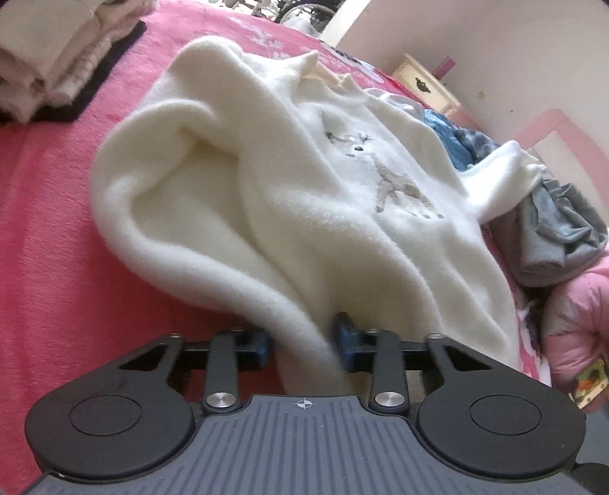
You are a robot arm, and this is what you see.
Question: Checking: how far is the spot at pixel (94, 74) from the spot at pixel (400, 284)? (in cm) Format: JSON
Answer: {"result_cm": 31.5}

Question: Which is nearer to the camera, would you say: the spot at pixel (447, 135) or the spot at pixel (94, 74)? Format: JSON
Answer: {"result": "spot at pixel (94, 74)"}

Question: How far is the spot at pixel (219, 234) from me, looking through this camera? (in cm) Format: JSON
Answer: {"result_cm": 14.5}

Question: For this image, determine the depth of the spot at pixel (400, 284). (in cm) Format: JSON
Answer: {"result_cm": 13.4}

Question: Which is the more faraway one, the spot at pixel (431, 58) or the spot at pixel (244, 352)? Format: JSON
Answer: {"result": "spot at pixel (431, 58)"}

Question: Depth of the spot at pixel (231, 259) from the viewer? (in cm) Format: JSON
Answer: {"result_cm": 13.8}

